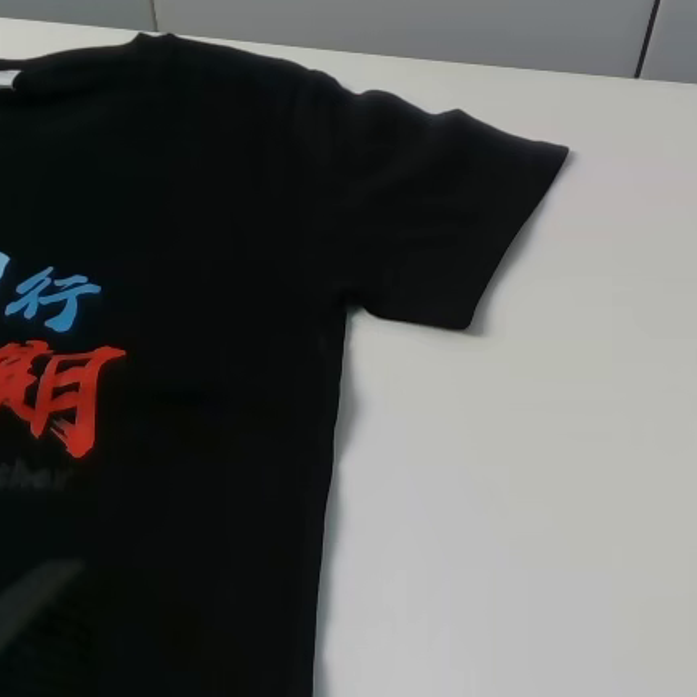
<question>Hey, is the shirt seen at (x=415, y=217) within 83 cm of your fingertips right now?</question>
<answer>Yes</answer>
